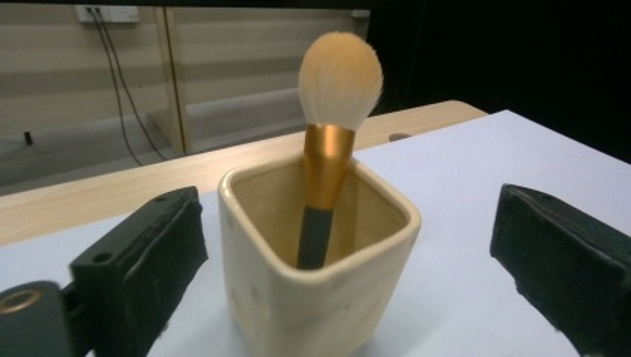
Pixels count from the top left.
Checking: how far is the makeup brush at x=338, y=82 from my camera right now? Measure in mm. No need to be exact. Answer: 161
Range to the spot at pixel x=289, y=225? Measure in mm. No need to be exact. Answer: 210
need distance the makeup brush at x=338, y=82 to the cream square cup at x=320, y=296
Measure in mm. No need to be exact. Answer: 101
